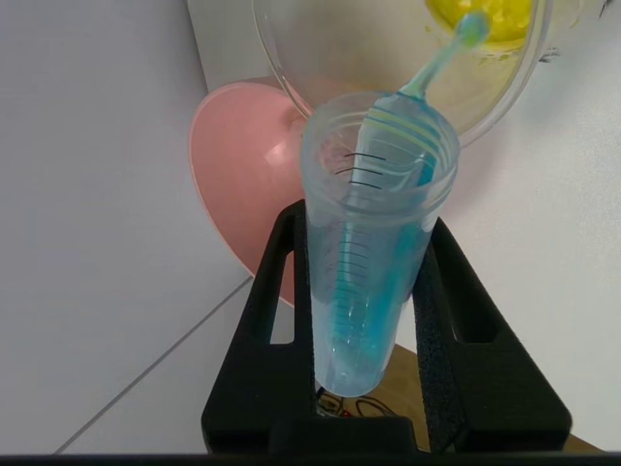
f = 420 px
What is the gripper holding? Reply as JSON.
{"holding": "clear plastic tube with a blue pipette inside"}
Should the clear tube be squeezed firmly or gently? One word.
Gently
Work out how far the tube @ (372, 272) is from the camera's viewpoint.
10.2 centimeters.
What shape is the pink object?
It is rounded and curved, like a bowl.
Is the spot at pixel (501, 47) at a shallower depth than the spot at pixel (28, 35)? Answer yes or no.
yes
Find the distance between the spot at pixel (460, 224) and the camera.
I'd say 26.1 centimeters.
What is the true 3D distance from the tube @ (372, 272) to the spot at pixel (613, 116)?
Roughly 14.8 centimeters in a straight line.
